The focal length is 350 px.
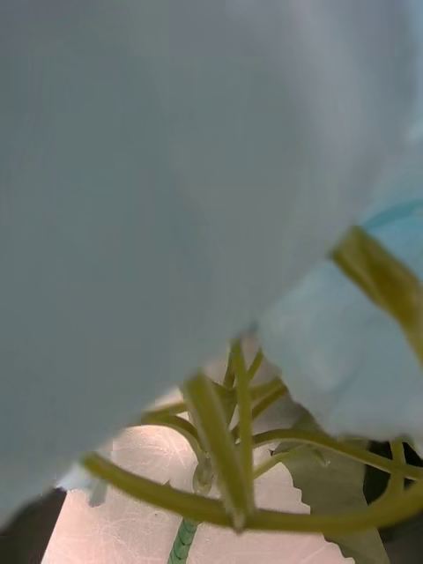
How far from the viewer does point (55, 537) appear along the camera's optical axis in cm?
12.7

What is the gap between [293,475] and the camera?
0.10 m

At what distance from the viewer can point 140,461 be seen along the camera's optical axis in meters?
0.11

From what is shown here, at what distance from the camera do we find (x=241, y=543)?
116 millimetres

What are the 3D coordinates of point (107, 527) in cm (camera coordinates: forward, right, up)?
(12.2, -3.6, -8.7)

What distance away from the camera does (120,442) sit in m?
0.11

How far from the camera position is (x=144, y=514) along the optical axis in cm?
11.8

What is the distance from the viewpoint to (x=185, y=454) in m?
0.11

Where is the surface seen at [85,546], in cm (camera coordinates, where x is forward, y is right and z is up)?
(12.6, -4.5, -9.7)

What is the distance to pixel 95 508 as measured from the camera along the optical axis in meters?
0.12

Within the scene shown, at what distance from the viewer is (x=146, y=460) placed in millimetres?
111

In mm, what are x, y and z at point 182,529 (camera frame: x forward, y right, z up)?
(117, -8, -84)
